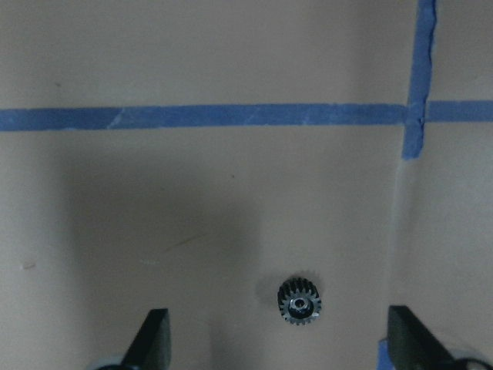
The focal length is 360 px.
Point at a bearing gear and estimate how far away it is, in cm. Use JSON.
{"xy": [298, 298], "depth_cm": 18.0}
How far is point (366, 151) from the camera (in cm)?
16.4
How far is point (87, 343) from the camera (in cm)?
18.7
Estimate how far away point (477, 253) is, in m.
0.18
